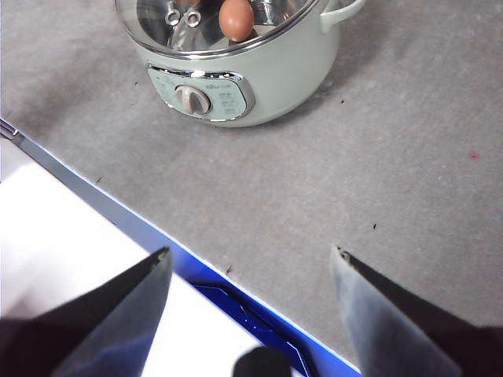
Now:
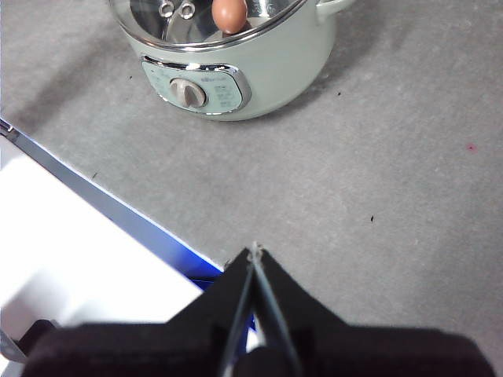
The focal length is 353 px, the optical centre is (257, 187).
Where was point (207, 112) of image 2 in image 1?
[212, 119]
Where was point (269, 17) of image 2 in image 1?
[274, 25]
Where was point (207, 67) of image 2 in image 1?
[211, 75]
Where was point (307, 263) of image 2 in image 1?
[309, 270]
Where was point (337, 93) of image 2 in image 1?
[340, 100]
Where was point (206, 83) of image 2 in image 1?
[211, 90]
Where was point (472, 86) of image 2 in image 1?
[475, 95]
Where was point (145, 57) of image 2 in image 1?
[151, 64]
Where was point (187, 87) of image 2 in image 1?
[192, 94]
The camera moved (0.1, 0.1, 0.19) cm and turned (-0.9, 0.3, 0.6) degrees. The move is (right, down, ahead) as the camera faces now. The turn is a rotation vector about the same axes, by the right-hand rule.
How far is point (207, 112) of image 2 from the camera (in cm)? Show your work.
Same point in image 1: (212, 119)
Lens distortion: small
Without the rotation = (212, 119) rotated by (0.9, -0.3, -0.6) degrees = (209, 114)
Parallax in x = 209 - 207 = 2 px, too small to triangulate
Depth ≈ 39.7 cm
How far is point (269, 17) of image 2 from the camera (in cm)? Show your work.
Same point in image 1: (274, 25)
Lens distortion: small
Without the rotation = (274, 25) rotated by (0.9, -0.3, -0.6) degrees = (271, 18)
Parallax in x = 271 - 269 = 2 px, too small to triangulate
Depth ≈ 47.0 cm
